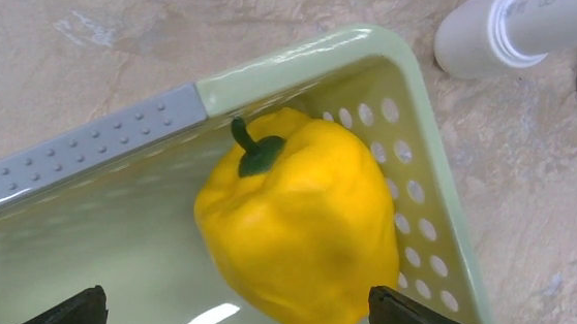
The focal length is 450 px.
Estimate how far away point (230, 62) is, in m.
0.205
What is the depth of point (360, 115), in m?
0.166
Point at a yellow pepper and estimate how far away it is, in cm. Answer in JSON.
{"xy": [294, 201], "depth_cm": 14.6}
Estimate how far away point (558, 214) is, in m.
0.255
